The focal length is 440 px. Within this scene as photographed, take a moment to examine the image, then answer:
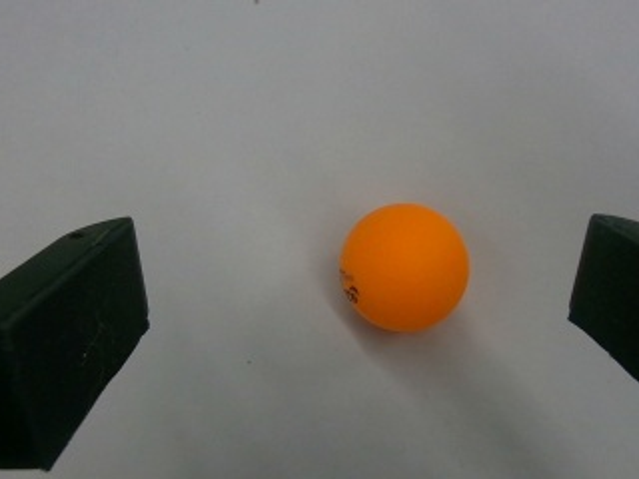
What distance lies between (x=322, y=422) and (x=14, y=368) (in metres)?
0.108

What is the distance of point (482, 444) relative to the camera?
0.141m

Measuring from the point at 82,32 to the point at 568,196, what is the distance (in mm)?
218

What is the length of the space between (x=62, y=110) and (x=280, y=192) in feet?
0.340

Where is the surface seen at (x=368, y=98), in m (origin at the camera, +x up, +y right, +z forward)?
(0.058, 0.020, 0.178)

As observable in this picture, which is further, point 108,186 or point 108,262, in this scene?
point 108,186

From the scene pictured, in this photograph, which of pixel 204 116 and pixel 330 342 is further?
pixel 204 116

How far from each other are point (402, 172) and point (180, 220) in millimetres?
88

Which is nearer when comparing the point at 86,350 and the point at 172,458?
the point at 86,350

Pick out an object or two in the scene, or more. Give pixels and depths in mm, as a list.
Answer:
- orange ball (406, 268): 123 mm

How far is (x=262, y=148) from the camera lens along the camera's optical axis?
0.175 m

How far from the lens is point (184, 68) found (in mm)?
188

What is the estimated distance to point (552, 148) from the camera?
16.6 cm

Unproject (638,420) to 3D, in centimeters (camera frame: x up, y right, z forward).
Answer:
(-5.9, 10.4, 13.9)

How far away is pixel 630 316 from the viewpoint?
0.076 metres

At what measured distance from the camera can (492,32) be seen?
0.182m

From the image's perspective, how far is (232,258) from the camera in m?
0.164

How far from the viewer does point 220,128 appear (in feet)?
0.587
